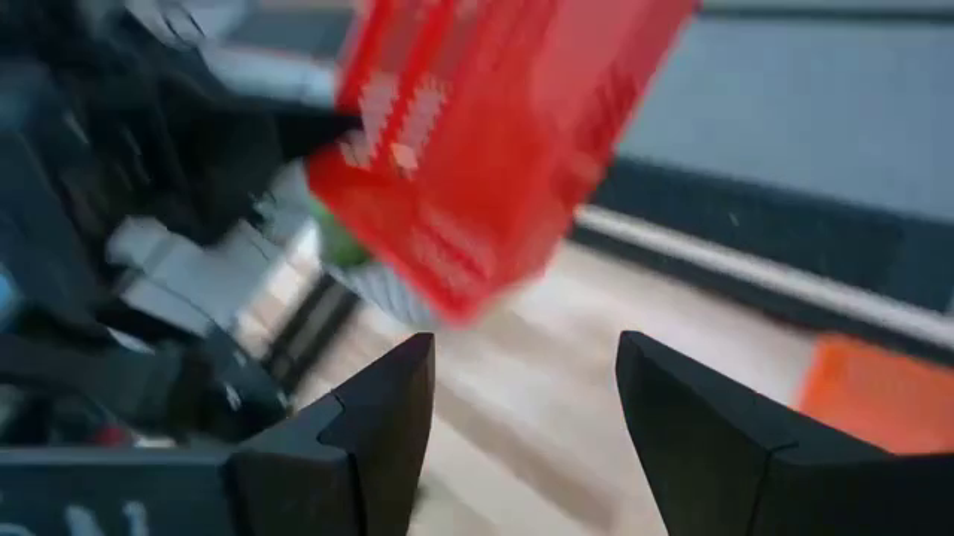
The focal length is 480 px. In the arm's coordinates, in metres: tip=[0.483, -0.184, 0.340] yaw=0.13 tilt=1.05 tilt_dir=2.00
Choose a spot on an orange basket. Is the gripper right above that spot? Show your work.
Orange basket: pixel (880, 393)
Spot straight below the gripper: (698, 531)
Gap right in the image ≈ 0.143 m
Gap up in the image ≈ 0.078 m
Image right, in the arm's axes = (cos(yaw), sin(yaw)) = (cos(0.13), sin(0.13)) = (0.992, 0.130)
Image up, in the arm's axes = (-sin(yaw), cos(yaw)) = (-0.130, 0.992)
Move = gap right × image right + gap up × image up = 0.143 × (0.992, 0.130) + 0.078 × (-0.130, 0.992) = (0.132, 0.096) m
Goal = tip + move = (0.483, -0.184) + (0.132, 0.096) = (0.615, -0.088) m
Distance to move = √(0.132² + 0.096²) = 0.163 m
Lined up (within 0.02 m)? 0.163 ≥ 0.02, so no
